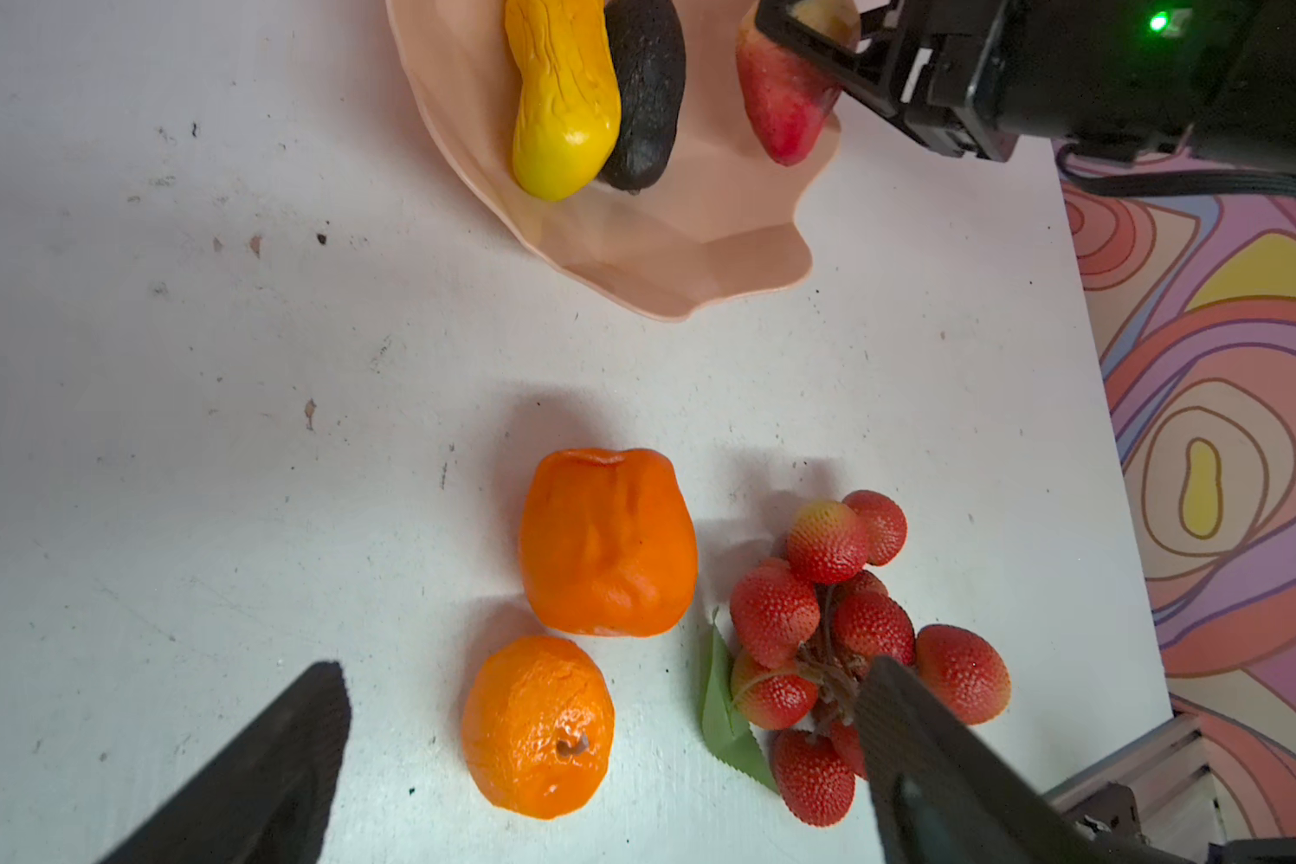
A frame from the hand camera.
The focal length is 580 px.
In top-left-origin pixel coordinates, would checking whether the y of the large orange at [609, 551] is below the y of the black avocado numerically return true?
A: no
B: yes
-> A
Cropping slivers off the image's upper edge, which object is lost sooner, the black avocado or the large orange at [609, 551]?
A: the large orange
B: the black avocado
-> B
